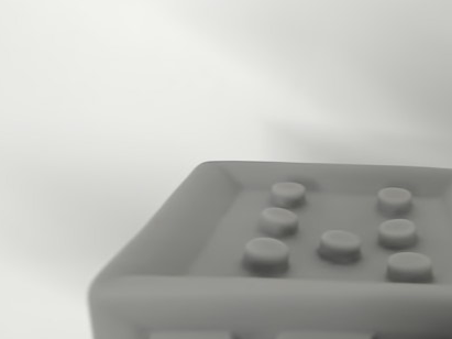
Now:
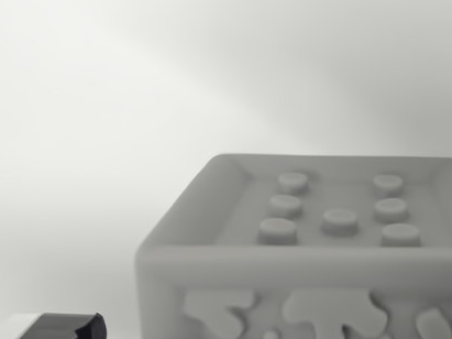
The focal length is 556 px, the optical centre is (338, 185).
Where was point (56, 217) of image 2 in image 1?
[121, 167]
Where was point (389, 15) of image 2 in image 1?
[381, 8]
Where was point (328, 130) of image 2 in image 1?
[334, 98]
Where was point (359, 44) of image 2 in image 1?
[358, 30]
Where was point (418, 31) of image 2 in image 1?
[403, 20]
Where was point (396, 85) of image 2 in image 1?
[387, 62]
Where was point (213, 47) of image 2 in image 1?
[246, 33]
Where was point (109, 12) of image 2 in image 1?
[166, 6]
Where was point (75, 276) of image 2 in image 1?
[134, 215]
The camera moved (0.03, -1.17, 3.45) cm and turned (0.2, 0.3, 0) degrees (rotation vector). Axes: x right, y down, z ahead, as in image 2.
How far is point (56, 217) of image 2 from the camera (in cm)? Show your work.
In image 1: (121, 167)
Lens distortion: small
Without the rotation = (121, 167) rotated by (-0.2, -0.3, 0) degrees = (118, 169)
Shift in x = 118 - 56 = 62 px
Pixels from centre = 118 - 338 = -220 px
Depth = (focal length * move right - pixels from centre * move ahead) / shift = (556 * 0.03 - (-220) * 3.45) / 62 = (16.68 - (-759)) / 62 = 775.68 / 62 = 12.5 cm
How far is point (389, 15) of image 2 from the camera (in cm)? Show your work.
In image 1: (381, 8)
Lens distortion: small
Without the rotation = (381, 8) rotated by (-0.2, -0.3, 0) degrees = (378, 10)
Shift in x = 378 - 389 = -11 px
Pixels from centre = 378 - 338 = 40 px
Depth = (focal length * move right - pixels from centre * move ahead) / shift = (556 * 0.03 - 40 * 3.45) / (-11) = (16.68 - 138) / (-11) = -121.32 / (-11) = 11.0 cm
